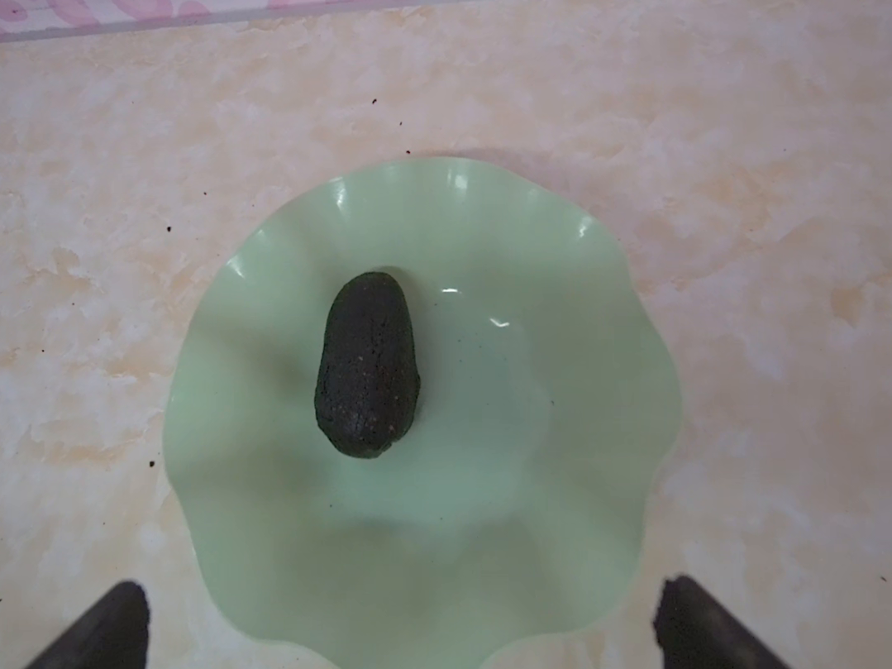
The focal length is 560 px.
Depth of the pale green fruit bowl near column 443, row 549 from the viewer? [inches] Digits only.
10.4
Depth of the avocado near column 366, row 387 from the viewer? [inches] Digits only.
10.2
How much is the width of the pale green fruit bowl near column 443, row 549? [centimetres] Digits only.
21.1
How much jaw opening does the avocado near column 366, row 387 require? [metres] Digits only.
0.048
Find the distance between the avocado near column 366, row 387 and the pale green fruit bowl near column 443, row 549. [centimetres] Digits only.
8.1
